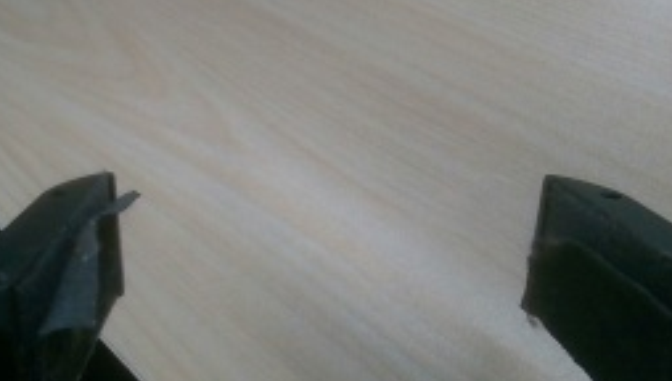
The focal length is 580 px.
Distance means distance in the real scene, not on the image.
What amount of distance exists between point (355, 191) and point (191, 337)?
0.183ft

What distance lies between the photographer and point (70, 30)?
7.80 inches

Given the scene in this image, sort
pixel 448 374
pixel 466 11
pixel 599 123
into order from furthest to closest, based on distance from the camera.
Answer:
pixel 466 11
pixel 599 123
pixel 448 374

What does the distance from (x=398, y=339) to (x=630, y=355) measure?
6.1 centimetres

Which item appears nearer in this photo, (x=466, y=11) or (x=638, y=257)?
(x=638, y=257)

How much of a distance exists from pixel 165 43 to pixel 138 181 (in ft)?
0.18

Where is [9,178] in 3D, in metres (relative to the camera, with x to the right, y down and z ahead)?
(-0.100, -0.004, 0.166)

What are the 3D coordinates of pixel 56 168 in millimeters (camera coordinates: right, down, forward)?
(-85, -7, 167)

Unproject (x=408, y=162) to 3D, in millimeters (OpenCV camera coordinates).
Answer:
(19, -8, 157)

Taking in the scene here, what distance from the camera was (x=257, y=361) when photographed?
5.28 inches

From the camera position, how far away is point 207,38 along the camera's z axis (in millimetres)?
189

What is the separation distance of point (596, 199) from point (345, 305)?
0.220 feet

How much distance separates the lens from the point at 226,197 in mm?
157

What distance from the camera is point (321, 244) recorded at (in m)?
0.15

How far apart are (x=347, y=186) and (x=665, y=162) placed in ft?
0.26

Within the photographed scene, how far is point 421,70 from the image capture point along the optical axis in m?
0.17

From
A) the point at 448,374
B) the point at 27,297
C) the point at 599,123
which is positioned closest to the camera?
the point at 27,297

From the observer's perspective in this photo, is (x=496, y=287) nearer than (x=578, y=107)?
Yes

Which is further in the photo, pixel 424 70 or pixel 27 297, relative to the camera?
pixel 424 70

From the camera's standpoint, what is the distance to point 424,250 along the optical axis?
5.69 inches

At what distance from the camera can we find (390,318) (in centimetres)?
13.7

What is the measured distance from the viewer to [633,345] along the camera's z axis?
0.259 ft

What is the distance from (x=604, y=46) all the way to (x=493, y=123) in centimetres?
4.2
